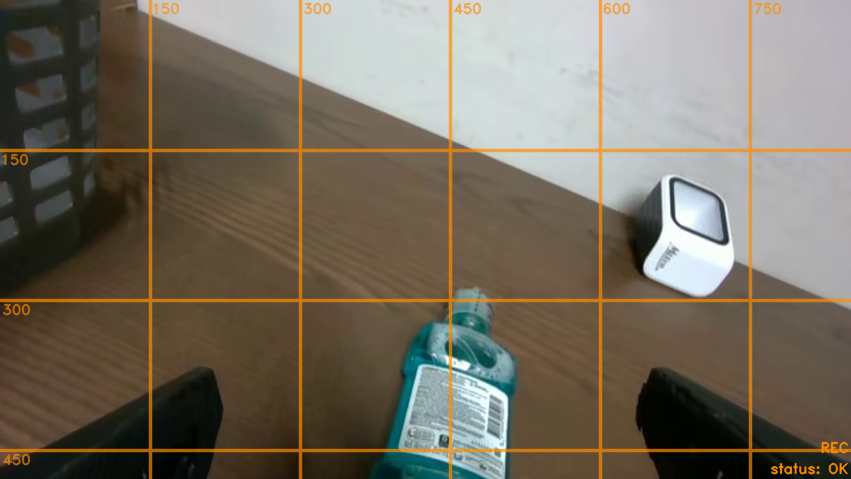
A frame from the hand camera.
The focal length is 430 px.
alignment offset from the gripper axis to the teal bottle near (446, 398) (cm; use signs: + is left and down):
[-1.0, 11.0]
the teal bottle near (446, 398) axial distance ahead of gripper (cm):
10.4
